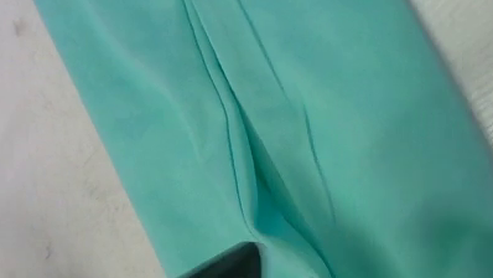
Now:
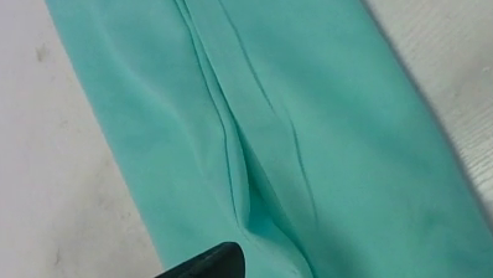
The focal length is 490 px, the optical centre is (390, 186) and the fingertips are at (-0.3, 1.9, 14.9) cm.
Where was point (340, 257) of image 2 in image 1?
[362, 261]
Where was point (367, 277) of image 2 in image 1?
out of view
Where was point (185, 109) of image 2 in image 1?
[179, 89]
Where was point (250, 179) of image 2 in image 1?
[257, 169]
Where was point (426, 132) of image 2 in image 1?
[453, 112]
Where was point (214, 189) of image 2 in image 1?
[216, 179]
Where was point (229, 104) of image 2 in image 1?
[230, 83]
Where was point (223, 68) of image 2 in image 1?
[223, 42]
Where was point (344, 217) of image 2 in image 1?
[365, 214]
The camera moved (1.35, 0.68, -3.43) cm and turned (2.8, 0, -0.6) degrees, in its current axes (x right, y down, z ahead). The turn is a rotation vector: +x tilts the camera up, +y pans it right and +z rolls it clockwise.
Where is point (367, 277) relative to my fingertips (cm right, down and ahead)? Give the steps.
In image 1: out of view, so can't triangulate
Estimated depth ≈ 24.8 cm
Right of the camera = (x - centre x) × depth / focal length = (367 - 390) × 24.8 / 490 = -1.2 cm
Down from the camera = (y - centre y) × depth / focal length = (277 - 186) × 24.8 / 490 = 4.6 cm
From the fingertips = (right, down, depth) - fingertips = (-1.2, 4.6, 24.8) - (-0.3, 1.9, 14.9) = (-0.9, 2.7, 9.9) cm
Between the fingers? no
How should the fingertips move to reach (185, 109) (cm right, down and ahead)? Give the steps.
In image 1: (179, 89)
Lens distortion: small
With the camera's turn undone = (179, 89) rotated by (-2.8, 0, 0.6) degrees = (182, 111)
Shift in x = 182 - 185 = -3 px, too small to triangulate
Estimated depth ≈ 29.7 cm
Right of the camera = (x - centre x) × depth / focal length = (185 - 390) × 29.7 / 490 = -12.4 cm
Down from the camera = (y - centre y) × depth / focal length = (109 - 186) × 29.7 / 490 = -4.7 cm
From the fingertips = (right, down, depth) - fingertips = (-12.4, -4.7, 29.7) - (-0.3, 1.9, 14.9) = (-12.1, -6.6, 14.8) cm
Between the fingers? no
